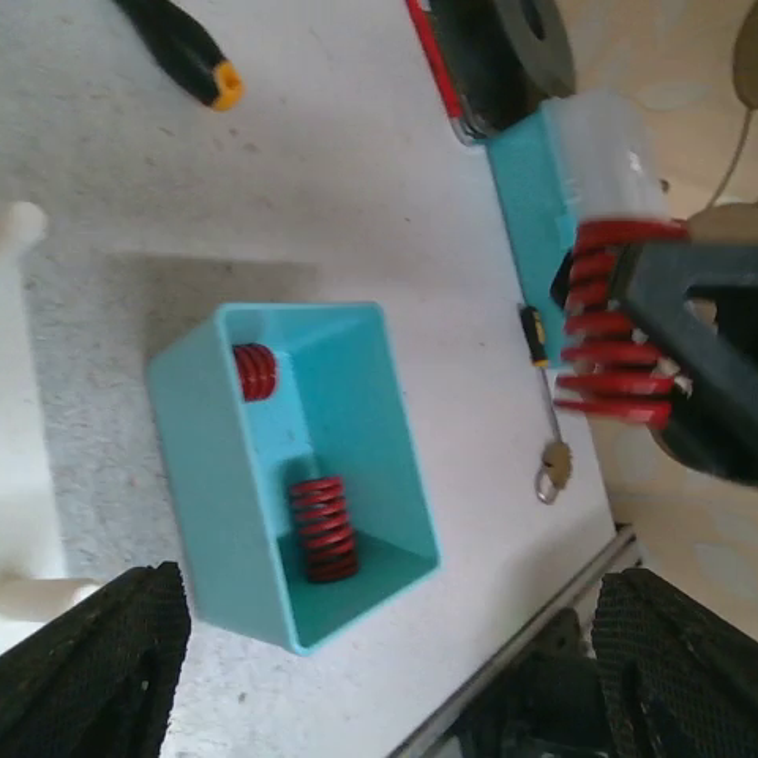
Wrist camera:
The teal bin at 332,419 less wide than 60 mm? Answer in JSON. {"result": false}
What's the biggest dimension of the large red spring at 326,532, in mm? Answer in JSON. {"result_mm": 52}
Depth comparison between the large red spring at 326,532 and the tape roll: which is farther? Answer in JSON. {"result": "tape roll"}
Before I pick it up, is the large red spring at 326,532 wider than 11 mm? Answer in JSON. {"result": true}
